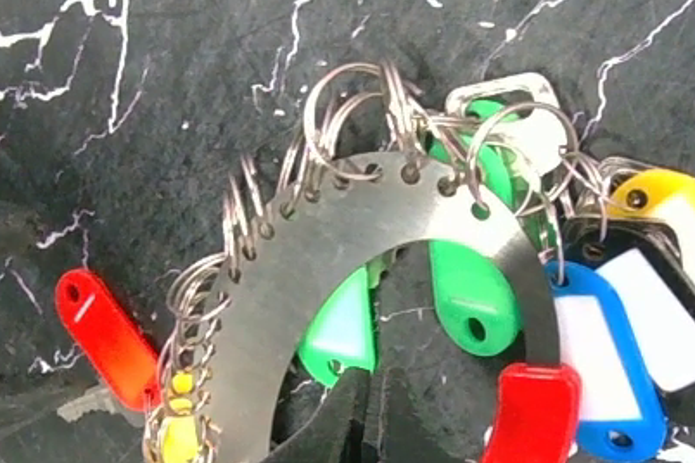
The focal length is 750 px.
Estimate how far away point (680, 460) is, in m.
0.159
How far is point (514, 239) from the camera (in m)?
0.145
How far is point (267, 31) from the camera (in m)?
0.172
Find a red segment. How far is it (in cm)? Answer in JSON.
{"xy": [540, 391], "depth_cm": 15.4}
